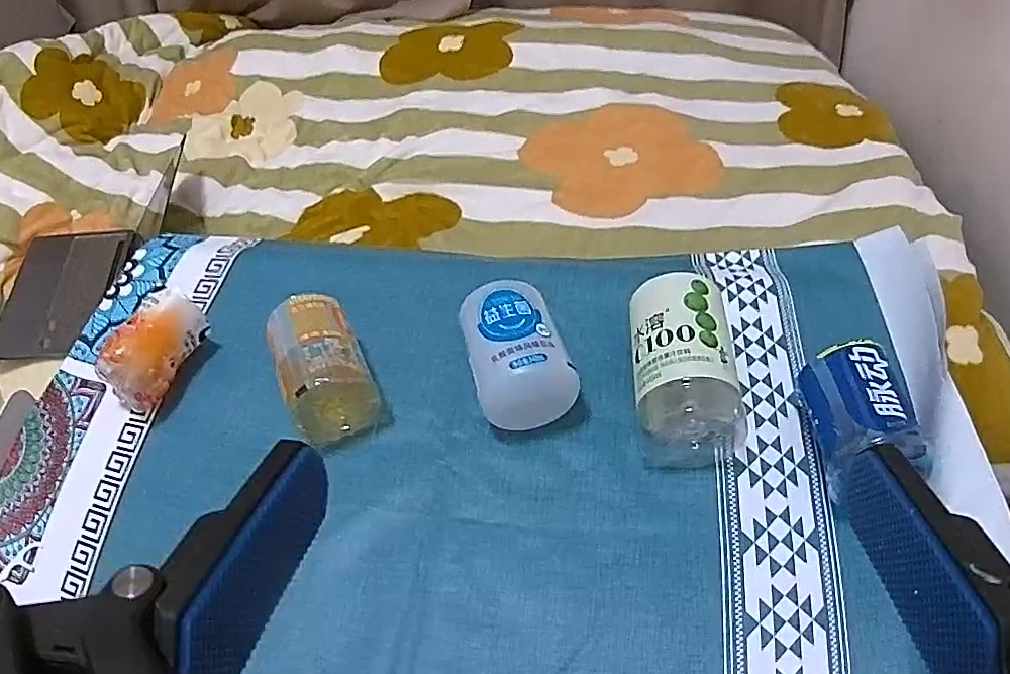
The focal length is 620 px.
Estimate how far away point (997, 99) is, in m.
0.818
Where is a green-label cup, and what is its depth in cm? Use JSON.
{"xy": [681, 368], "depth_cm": 33.4}
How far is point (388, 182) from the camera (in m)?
0.862
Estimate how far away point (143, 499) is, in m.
0.316
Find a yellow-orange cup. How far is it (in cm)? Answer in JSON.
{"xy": [322, 363], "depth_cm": 33.6}
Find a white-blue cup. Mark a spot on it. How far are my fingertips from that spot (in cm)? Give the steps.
Where the fingertips would meet: pixel (586, 443), depth ≈ 12.9 cm
White-blue cup: pixel (517, 353), depth ≈ 34.1 cm
Ahead = object depth − fingertip depth = 34.1 − 12.9 = 21.2 cm
Right of the fingertips ≈ -3.6 cm
Down from the fingertips ≈ 0.8 cm
Distance = √(ahead² + right² + down²) = √(21.2² + (-3.6)² + 0.8²) = 21.5 cm
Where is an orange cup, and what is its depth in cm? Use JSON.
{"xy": [149, 358], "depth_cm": 34.7}
